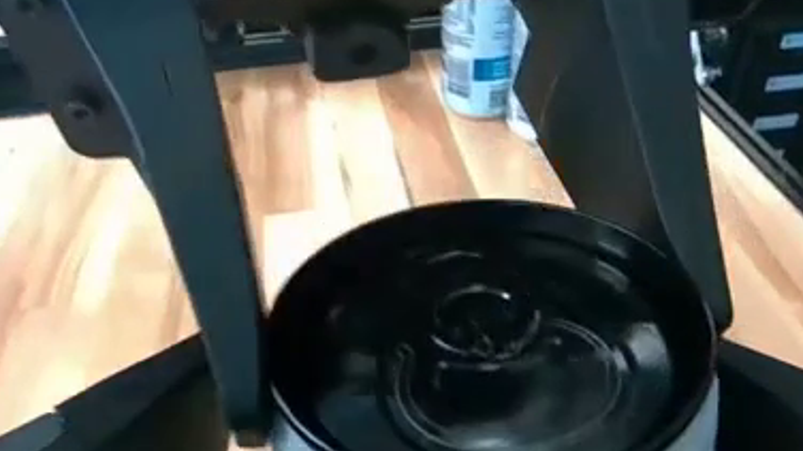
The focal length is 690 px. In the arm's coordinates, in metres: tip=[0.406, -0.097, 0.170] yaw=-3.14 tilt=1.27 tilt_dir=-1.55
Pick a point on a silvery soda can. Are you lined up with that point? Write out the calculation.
Silvery soda can: at (475, 18)
Spot straight below the gripper: (461, 359)
Gap right in the image ≈ 0.035 m
Gap up in the image ≈ 0.377 m
Image right, in the arm's axes = (cos(yaw), sin(yaw)) = (cos(-3.14), sin(-3.14)) = (-1.000, -0.002)
Image up, in the arm's axes = (-sin(yaw), cos(yaw)) = (0.002, -1.000)
Move = gap right × image right + gap up × image up = 0.035 × (-1.000, -0.002) + 0.377 × (0.002, -1.000) = (-0.034, -0.377) m
Target = tip + move = (0.406, -0.097) + (-0.034, -0.377) = (0.372, -0.474) m
Distance to move = √((-0.034)² + (-0.377)²) = 0.379 m
Lined up (within 0.02 m)? 0.379 ≥ 0.02, so no
